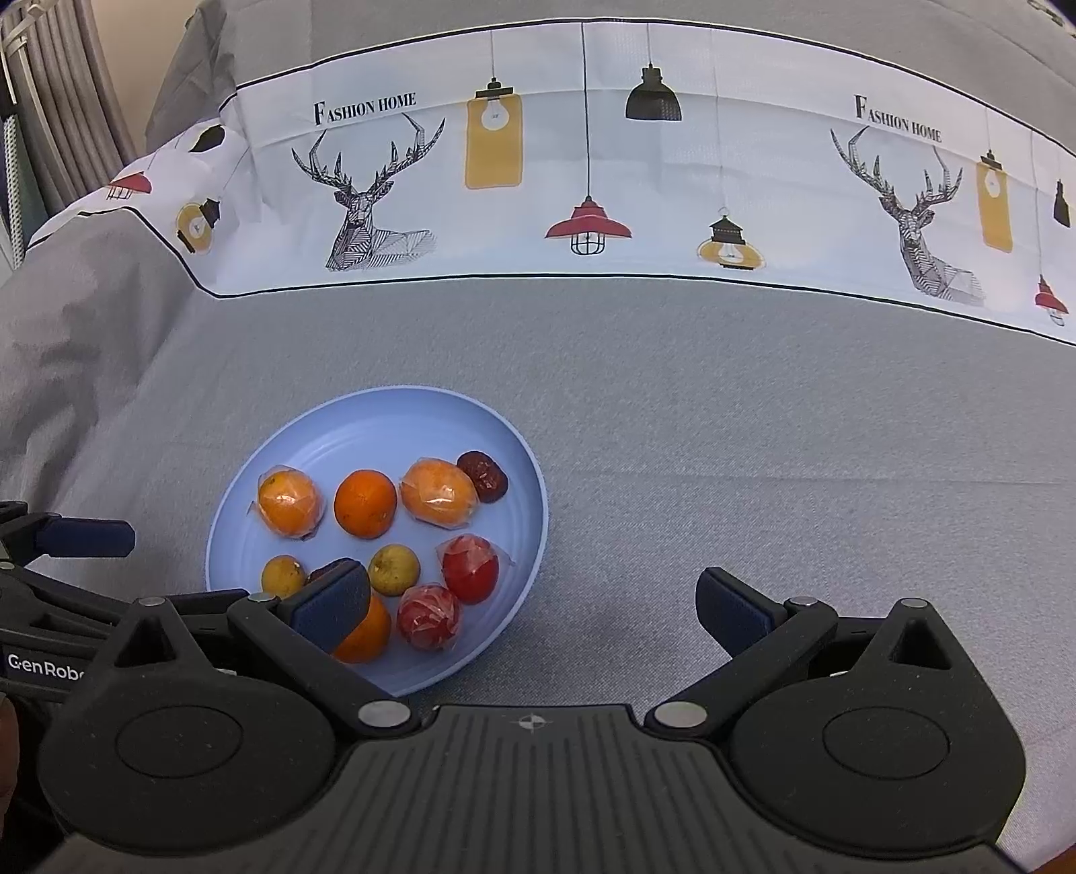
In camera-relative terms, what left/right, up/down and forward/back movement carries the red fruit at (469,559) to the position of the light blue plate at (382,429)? left: 0.066 metres, up: 0.064 metres, forward: 0.082 metres
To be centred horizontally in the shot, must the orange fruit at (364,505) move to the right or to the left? right
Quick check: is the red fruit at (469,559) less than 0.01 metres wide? no
